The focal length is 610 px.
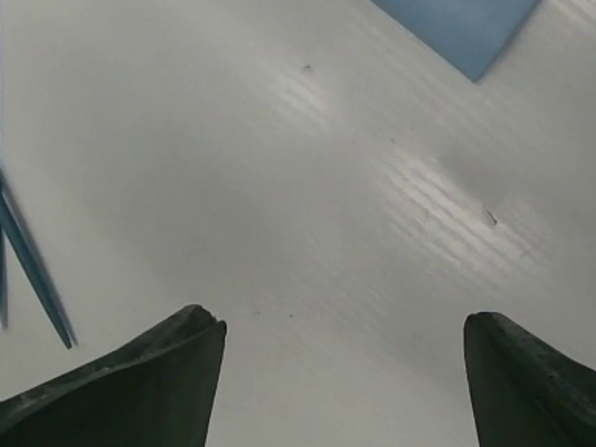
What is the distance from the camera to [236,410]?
30.8 centimetres

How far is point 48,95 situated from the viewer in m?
0.309

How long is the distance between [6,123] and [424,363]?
243 millimetres

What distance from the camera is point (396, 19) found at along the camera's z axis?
21.6 centimetres

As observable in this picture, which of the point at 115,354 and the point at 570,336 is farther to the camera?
the point at 570,336

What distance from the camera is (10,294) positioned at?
366 mm

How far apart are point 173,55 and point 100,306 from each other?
0.143 metres

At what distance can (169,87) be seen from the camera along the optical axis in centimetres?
27.4

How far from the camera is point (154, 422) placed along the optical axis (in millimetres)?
101

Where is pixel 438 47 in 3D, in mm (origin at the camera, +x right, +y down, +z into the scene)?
(49, -61, 210)

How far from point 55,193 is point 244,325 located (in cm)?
12.3

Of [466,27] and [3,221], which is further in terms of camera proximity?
[3,221]

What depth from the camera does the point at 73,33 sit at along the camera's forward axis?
0.291 meters

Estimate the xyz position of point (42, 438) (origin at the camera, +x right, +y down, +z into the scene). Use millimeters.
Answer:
(-29, 24, 71)

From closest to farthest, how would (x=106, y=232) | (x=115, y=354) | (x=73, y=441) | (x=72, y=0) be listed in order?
1. (x=73, y=441)
2. (x=115, y=354)
3. (x=72, y=0)
4. (x=106, y=232)

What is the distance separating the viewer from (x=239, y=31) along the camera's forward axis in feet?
0.821

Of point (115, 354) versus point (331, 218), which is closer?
point (115, 354)

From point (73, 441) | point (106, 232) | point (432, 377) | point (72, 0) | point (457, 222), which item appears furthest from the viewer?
point (106, 232)

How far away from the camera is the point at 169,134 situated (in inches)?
11.05

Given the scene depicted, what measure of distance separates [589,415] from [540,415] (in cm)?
1.4

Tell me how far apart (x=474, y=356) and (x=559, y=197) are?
0.096 metres

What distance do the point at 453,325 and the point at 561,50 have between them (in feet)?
0.364

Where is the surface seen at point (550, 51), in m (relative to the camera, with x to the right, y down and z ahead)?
(0.084, -0.057, 0.198)
